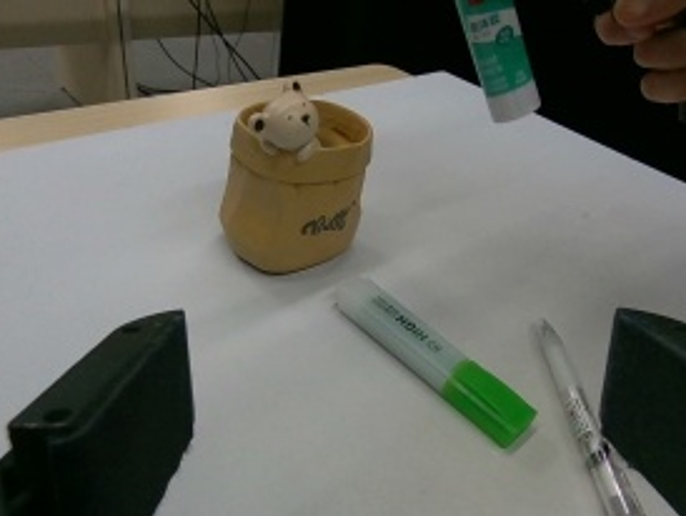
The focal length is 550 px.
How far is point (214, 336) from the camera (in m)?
0.274
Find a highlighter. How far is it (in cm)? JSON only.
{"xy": [471, 389], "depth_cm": 25.6}
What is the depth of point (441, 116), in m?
0.554
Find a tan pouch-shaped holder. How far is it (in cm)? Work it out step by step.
Location: (291, 211)
Opposite edges: (228, 175), (358, 197)
Span in pixels = sqrt((358 - 228)^2 + (197 - 175)^2) = 132 px
True span ≈ 7.4 cm
Depth = focal length * true span / span in pixels = 550 * 7.4 / 132 = 30.8 cm
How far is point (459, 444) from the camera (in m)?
0.247
